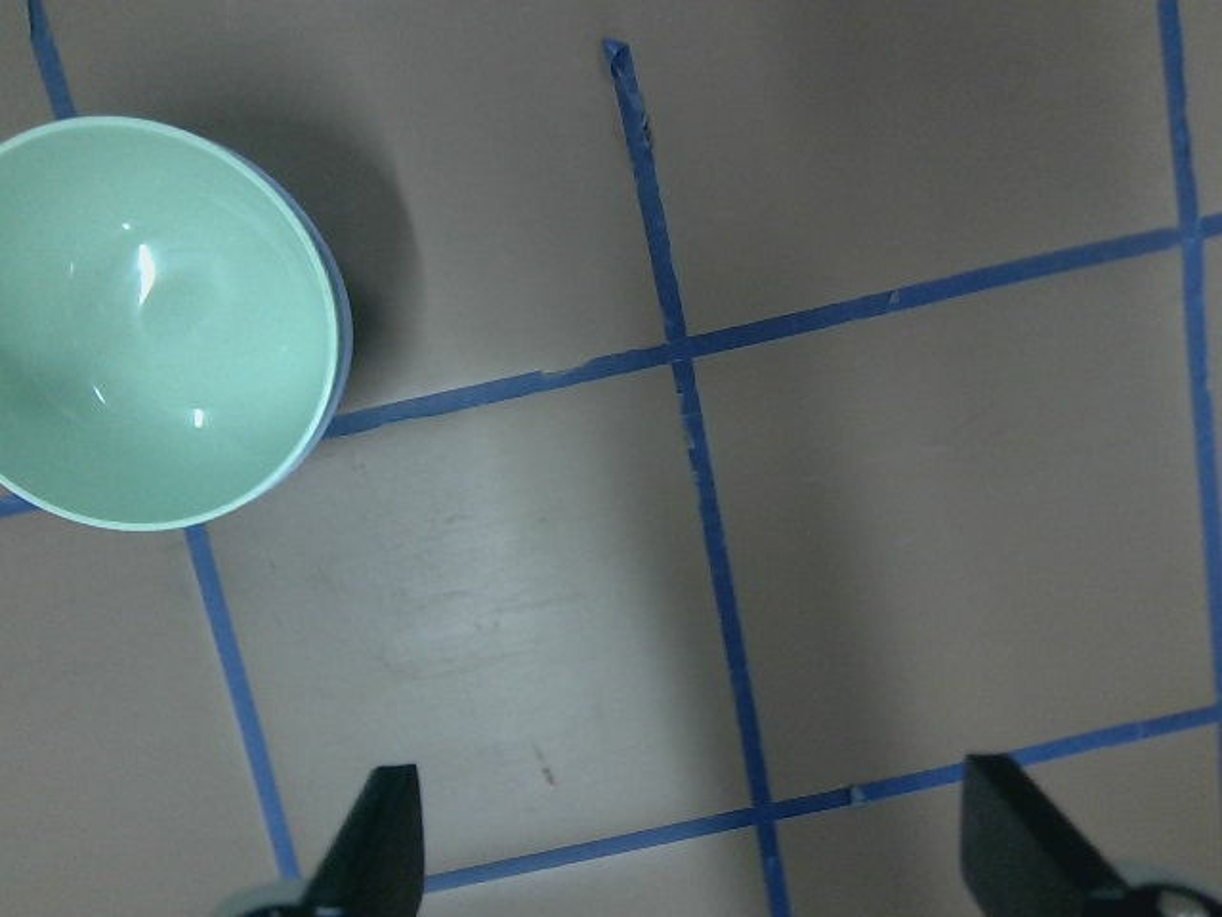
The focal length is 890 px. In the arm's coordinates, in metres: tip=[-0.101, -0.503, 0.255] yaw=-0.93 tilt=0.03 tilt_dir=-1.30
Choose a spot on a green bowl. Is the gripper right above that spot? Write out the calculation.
Green bowl: at (176, 323)
Going straight down, the gripper lands at: (631, 514)
Error right in the picture ≈ -0.198 m
Error up in the picture ≈ 0.094 m
Picture right, in the arm's axes = (cos(yaw), sin(yaw)) = (cos(-0.93), sin(-0.93)) = (0.598, -0.802)
Picture up, in the arm's axes = (-sin(yaw), cos(yaw)) = (0.802, 0.598)
Move = error right × picture right + error up × picture up = -0.198 × (0.598, -0.802) + 0.094 × (0.802, 0.598) = (-0.043, 0.215) m
Goal = tip + move = (-0.101, -0.503) + (-0.043, 0.215) = (-0.144, -0.288) m
Length of the move = √((-0.043)² + 0.215²) = 0.219 m
Lined up (within 0.02 m)? 0.219 ≥ 0.02, so no
